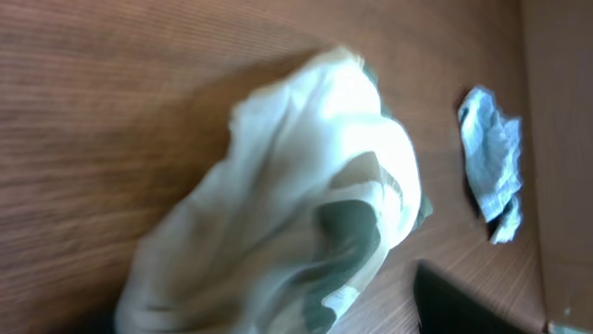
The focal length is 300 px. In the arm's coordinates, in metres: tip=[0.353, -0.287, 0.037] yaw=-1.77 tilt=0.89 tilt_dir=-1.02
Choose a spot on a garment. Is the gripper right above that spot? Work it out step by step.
Garment: at (296, 204)
Where the gripper would land: (247, 260)
Error right in the picture ≈ 0.017 m
Error up in the picture ≈ 0.022 m
Picture right, in the arm's axes = (cos(yaw), sin(yaw)) = (cos(-1.77), sin(-1.77)) = (-0.198, -0.980)
Picture up, in the arm's axes = (-sin(yaw), cos(yaw)) = (0.980, -0.198)
Move = error right × picture right + error up × picture up = 0.017 × (-0.198, -0.980) + 0.022 × (0.980, -0.198) = (0.018, -0.021) m
New position = tip + move = (0.353, -0.287) + (0.018, -0.021) = (0.371, -0.308) m
Length of the move = √(0.018² + (-0.021)²) = 0.028 m
Lined up (within 0.02 m)? 0.028 ≥ 0.02, so no
